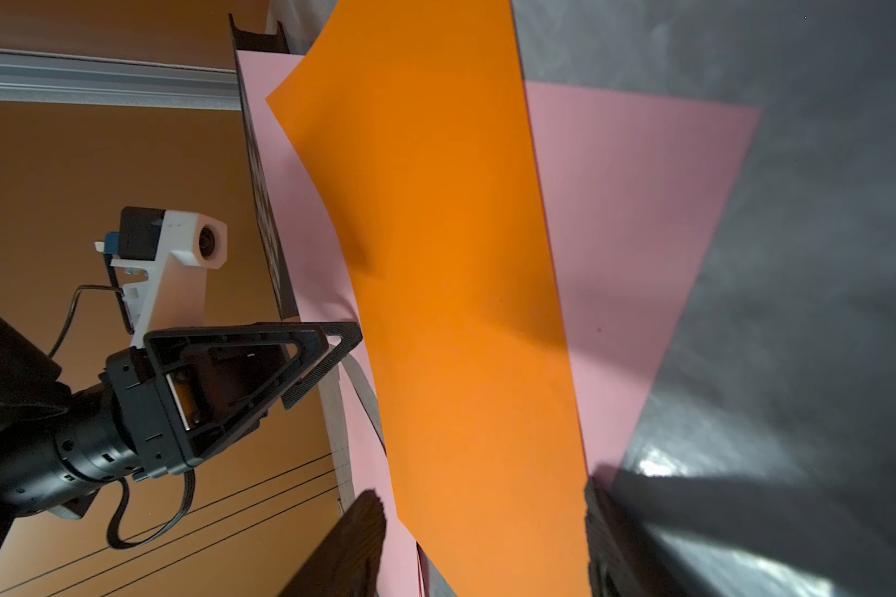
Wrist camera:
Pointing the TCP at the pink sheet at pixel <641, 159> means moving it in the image up.
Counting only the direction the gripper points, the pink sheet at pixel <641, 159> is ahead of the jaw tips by 12 mm.
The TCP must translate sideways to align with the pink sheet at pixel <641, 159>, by 30 mm to the right.
